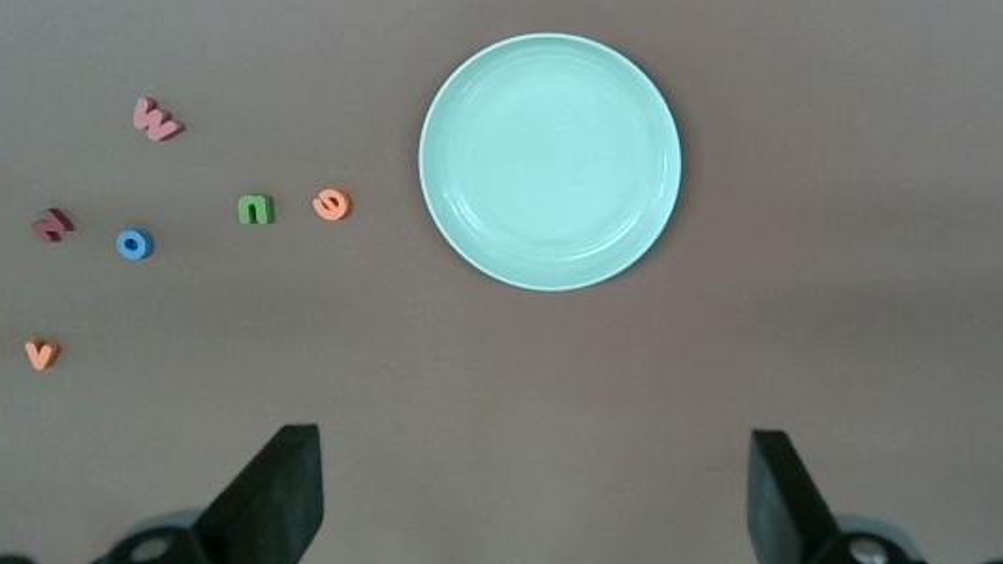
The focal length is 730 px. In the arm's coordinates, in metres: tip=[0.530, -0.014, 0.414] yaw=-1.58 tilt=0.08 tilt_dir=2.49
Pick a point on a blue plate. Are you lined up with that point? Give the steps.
Blue plate: at (550, 151)
Where the gripper would land: (597, 161)
Offset right in the picture ≈ -0.037 m
Offset up in the picture ≈ 0.008 m
Picture right, in the arm's axes = (cos(yaw), sin(yaw)) = (cos(-1.58), sin(-1.58)) = (-0.009, -1.000)
Picture up, in the arm's axes = (-sin(yaw), cos(yaw)) = (1.000, -0.009)
Move = offset right × picture right + offset up × picture up = -0.037 × (-0.009, -1.000) + 0.008 × (1.000, -0.009) = (0.008, 0.037) m
New position = tip + move = (0.530, -0.014) + (0.008, 0.037) = (0.538, 0.023) m
Distance to move = √(0.008² + 0.037²) = 0.038 m
Lined up (within 0.02 m)? 0.038 ≥ 0.02, so no
